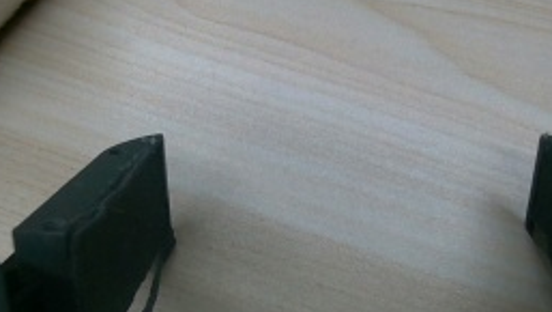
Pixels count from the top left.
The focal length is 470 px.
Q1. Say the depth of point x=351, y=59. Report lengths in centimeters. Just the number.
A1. 12.3

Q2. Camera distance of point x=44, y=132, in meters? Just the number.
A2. 0.119

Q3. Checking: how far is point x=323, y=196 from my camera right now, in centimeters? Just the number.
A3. 10.7

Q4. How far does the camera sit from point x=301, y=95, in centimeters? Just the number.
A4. 11.9

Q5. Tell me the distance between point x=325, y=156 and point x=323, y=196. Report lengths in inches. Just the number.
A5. 0.4

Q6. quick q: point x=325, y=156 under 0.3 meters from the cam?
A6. yes

